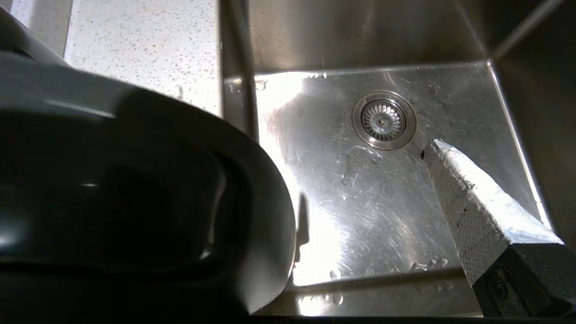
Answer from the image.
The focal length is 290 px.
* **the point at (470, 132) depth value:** 518 mm
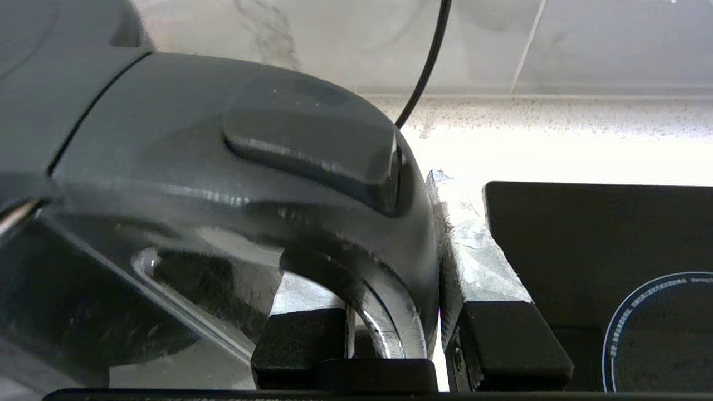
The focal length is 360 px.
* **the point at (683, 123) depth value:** 328 mm
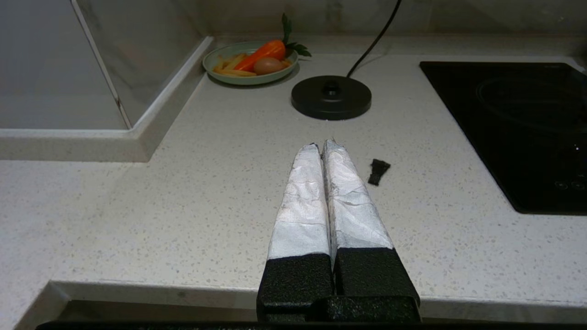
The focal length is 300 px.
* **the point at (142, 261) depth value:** 293 mm
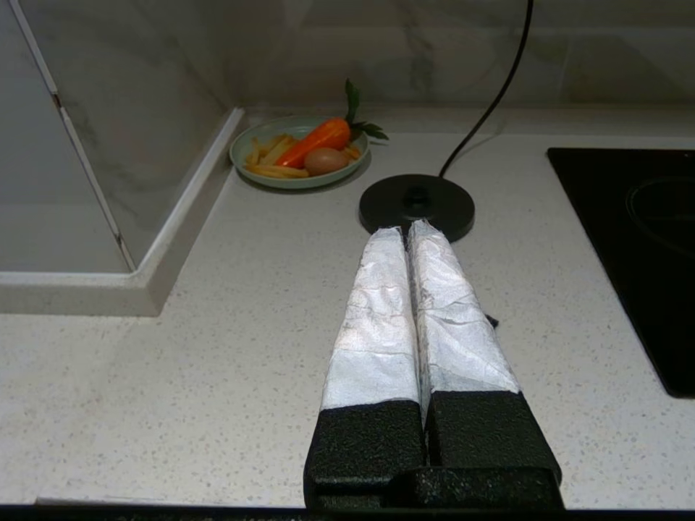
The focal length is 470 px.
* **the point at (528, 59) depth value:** 681 mm
